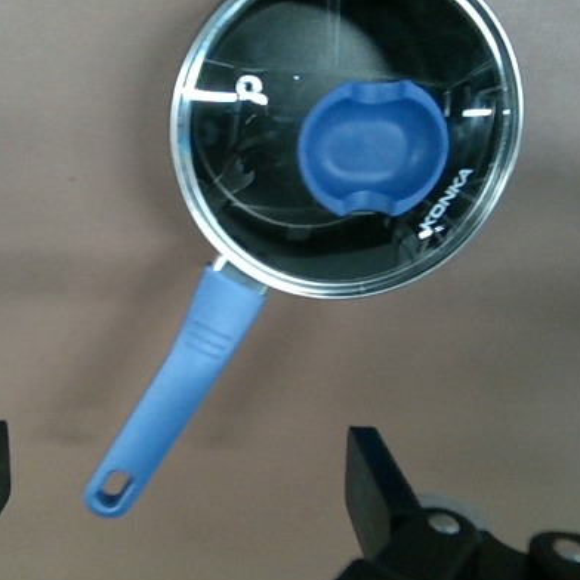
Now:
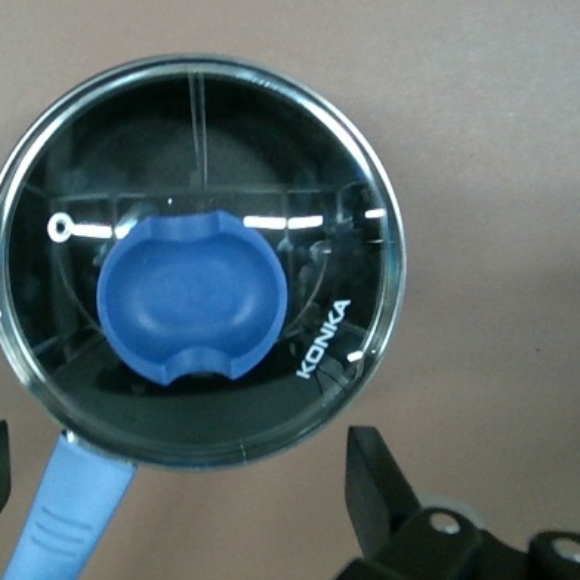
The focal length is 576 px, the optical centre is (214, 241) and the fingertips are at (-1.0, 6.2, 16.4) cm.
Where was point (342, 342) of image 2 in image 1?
[458, 204]
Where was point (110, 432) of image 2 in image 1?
[254, 262]
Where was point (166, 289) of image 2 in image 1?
[349, 141]
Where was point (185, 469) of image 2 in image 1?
[312, 296]
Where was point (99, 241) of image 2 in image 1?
[279, 103]
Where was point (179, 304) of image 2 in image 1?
[359, 154]
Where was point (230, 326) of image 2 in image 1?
[395, 175]
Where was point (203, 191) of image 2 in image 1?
[336, 73]
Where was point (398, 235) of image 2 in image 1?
[517, 121]
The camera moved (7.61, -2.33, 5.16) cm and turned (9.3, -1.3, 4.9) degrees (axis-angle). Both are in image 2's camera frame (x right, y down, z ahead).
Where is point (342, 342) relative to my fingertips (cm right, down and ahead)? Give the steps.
In image 1: (458, 204)
Lens distortion: small
With the camera's turn undone = (458, 204) rotated by (-9.3, 1.3, -4.9) degrees = (473, 276)
Shift in x = 473 − 342 = 131 px
Pixels from centre = 473 − 214 = 259 px
Depth = (focal length × move right − pixels from centre × move ahead) ÷ shift = (576 × 7.61 − 259 × 5.16) ÷ 131 = (4383.36 − 1336.44) ÷ 131 = 3046.92 ÷ 131 = 23.3 cm
Right of the camera = (x − centre x) × depth ÷ focal length = (342 − 214) × 23.3 ÷ 576 = 5.2 cm
Down from the camera = (y − centre y) × depth ÷ focal length = (342 − 241) × 23.3 ÷ 576 = 4.1 cm
From the fingertips = (right, down, depth) − fingertips = (5.2, 4.1, 23.3) − (-1.0, 6.2, 16.4) = (6.2, -2.1, 6.9) cm
Is that point where the fingertips would close? no
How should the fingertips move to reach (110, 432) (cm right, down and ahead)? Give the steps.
In image 1: (254, 262)
Lens distortion: small
With the camera's turn undone = (254, 262) rotated by (-9.3, 1.3, -4.9) degrees = (274, 353)
Shift in x = 274 − 110 = 164 px
Pixels from centre = 274 − 214 = 60 px
Depth = (focal length × move right − pixels from centre × move ahead) ÷ shift = (576 × 7.61 − 60 × 5.16) ÷ 164 = (4383.36 − 309.6) ÷ 164 = 4073.76 ÷ 164 = 24.8 cm
Right of the camera = (x − centre x) × depth ÷ focal length = (110 − 214) × 24.8 ÷ 576 = -4.5 cm
Down from the camera = (y − centre y) × depth ÷ focal length = (432 − 241) × 24.8 ÷ 576 = 8.2 cm
From the fingertips = (right, down, depth) − fingertips = (-4.5, 8.2, 24.8) − (-1.0, 6.2, 16.4) = (-3.5, 2.0, 8.4) cm
Is that point where the fingertips would close? no
